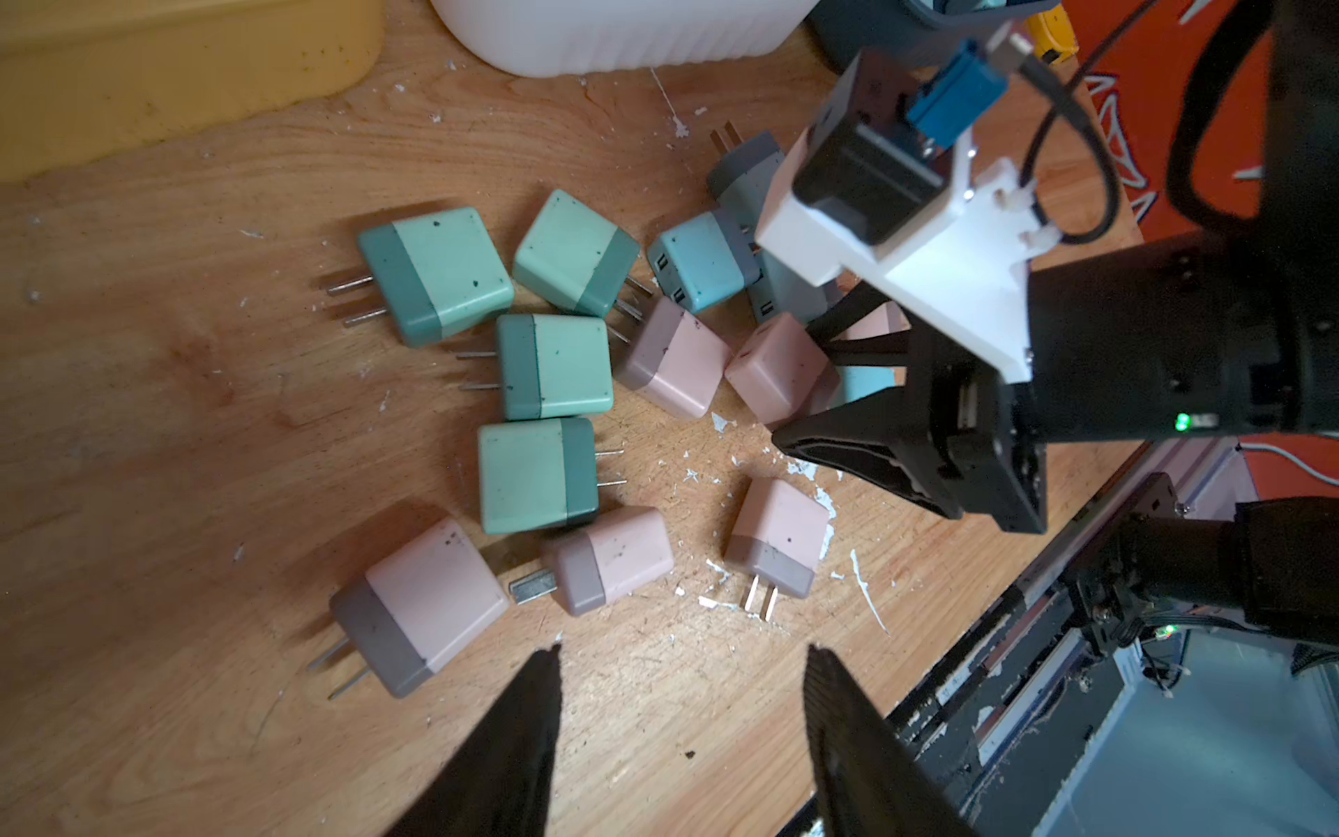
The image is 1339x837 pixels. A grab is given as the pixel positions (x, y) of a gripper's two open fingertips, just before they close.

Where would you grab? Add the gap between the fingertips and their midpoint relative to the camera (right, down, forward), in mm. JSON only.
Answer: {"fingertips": [[559, 504], [575, 622]], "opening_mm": 47, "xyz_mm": [-47, 63, 200]}

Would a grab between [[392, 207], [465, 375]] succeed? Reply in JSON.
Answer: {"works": true}

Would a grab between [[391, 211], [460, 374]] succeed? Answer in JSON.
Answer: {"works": true}

